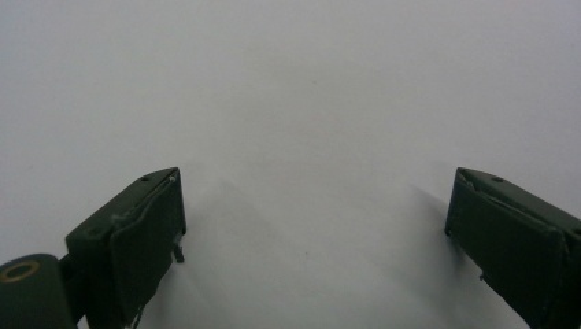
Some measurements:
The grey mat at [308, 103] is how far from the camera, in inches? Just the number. 4.9
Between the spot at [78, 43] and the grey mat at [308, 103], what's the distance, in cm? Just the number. 11.6
